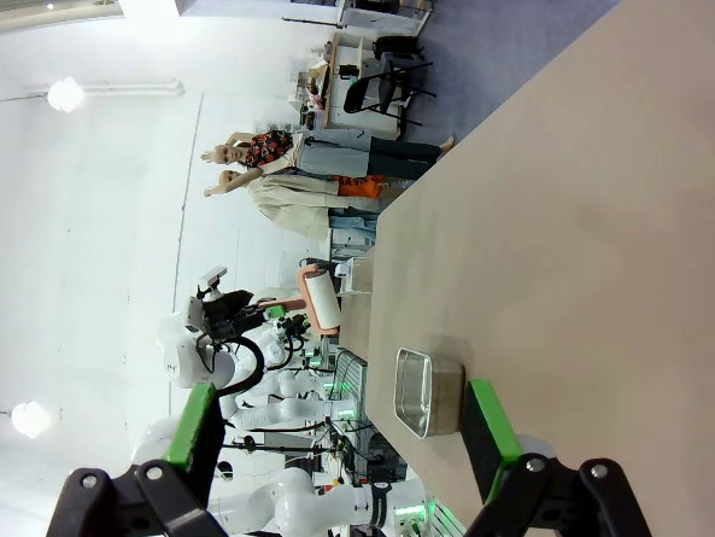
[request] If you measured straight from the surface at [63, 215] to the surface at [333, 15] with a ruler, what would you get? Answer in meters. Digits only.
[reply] 3.24
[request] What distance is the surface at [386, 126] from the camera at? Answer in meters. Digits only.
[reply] 3.84
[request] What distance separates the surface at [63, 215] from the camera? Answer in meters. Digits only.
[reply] 3.66
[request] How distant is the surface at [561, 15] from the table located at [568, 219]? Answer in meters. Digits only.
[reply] 1.81
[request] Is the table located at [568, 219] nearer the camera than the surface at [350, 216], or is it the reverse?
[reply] table located at [568, 219]
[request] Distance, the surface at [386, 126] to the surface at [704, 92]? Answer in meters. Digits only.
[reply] 3.80
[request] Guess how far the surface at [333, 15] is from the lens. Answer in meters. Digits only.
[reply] 3.44
